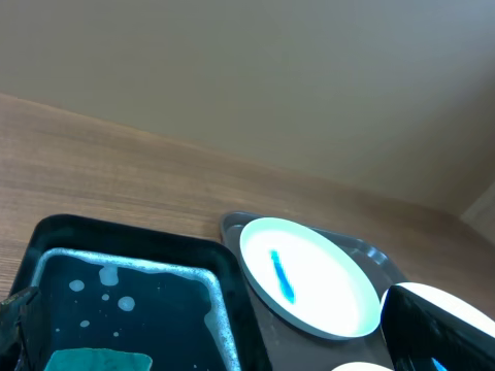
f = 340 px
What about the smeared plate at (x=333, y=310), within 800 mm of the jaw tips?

Yes

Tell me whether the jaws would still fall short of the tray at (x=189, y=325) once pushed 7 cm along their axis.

Yes

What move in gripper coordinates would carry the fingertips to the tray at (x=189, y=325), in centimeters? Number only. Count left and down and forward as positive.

[+2.3, +16.7, +13.9]

